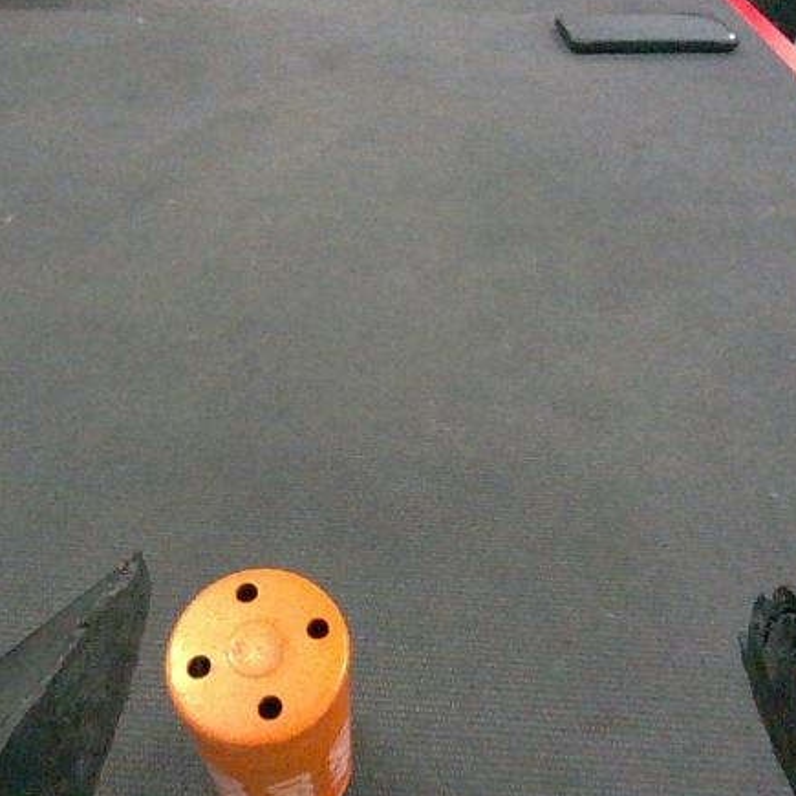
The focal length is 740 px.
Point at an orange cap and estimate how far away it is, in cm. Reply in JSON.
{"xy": [260, 650], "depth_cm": 18.0}
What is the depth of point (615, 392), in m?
0.370
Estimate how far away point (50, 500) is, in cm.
31.3
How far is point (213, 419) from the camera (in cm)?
34.9
